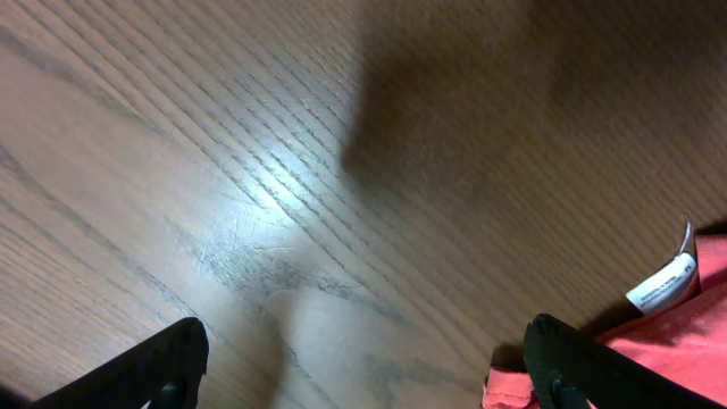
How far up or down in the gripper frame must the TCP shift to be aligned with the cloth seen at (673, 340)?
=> 4.6 cm down.
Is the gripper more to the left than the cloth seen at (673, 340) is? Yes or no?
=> Yes.
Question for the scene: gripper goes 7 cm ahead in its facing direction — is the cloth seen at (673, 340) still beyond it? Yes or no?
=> No.
